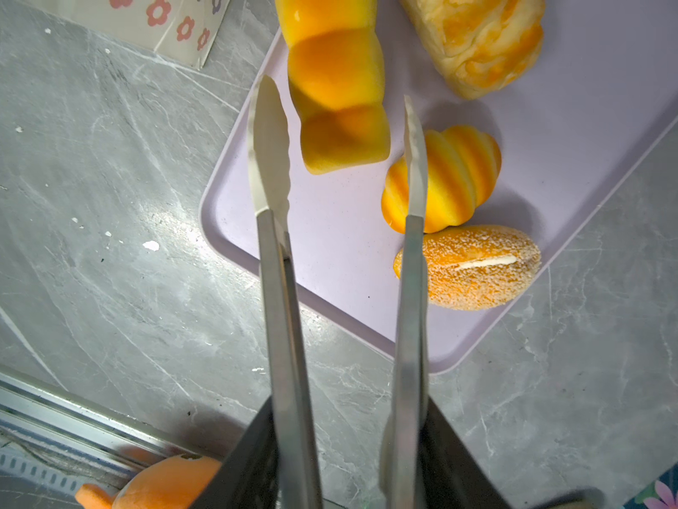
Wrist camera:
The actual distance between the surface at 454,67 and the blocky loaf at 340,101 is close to 8.8 centimetres.
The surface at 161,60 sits 20.6 centimetres from the camera.
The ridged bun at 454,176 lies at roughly 18.1 centimetres from the camera.
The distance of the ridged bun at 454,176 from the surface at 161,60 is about 22.0 centimetres.
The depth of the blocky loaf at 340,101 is 14.5 centimetres.
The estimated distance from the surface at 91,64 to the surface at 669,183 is 46.2 centimetres.
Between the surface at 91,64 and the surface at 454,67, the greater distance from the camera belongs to the surface at 91,64.
